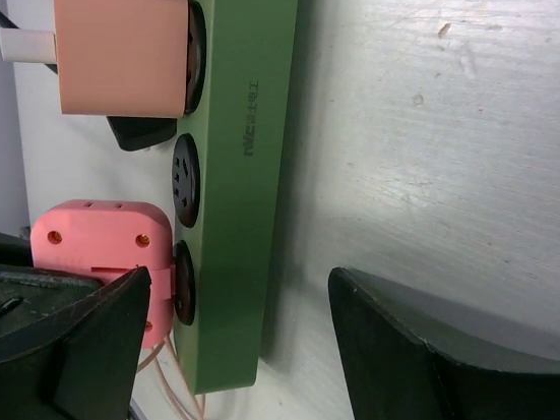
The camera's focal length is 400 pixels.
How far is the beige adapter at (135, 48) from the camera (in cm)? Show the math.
Physical size ≈ 4.4 cm
Edge pixels: (56, 46), (187, 50)
Apparent size = √((187 - 56)² + (50 - 46)²) = 131 px
Depth = focal length × physical size / apparent size = 400 × 4.4 / 131 = 13.4 cm
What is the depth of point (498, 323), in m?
0.110
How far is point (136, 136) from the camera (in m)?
0.194
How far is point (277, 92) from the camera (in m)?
0.136
